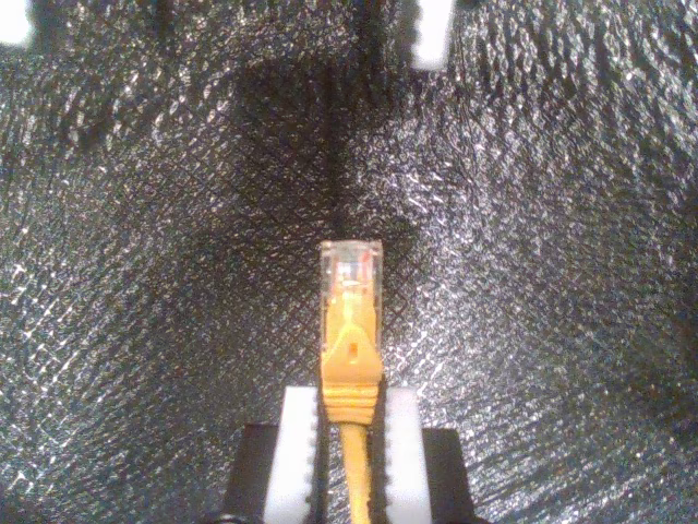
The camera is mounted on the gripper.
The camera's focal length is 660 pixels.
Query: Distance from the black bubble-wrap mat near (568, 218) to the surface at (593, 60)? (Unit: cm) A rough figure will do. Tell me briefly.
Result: approx 9 cm
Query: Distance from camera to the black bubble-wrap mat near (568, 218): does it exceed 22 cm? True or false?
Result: true
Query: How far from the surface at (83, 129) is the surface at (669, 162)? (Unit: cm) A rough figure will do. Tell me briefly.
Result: About 32 cm.
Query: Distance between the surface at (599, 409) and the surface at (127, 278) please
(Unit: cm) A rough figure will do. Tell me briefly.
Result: Looks like 27 cm.
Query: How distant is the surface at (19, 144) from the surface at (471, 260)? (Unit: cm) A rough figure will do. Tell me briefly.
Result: That's roughly 25 cm.
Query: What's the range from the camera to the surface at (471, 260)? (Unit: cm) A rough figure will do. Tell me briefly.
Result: Maybe 36 cm.
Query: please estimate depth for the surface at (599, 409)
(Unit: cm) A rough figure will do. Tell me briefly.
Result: The surface at (599, 409) sits about 37 cm away.
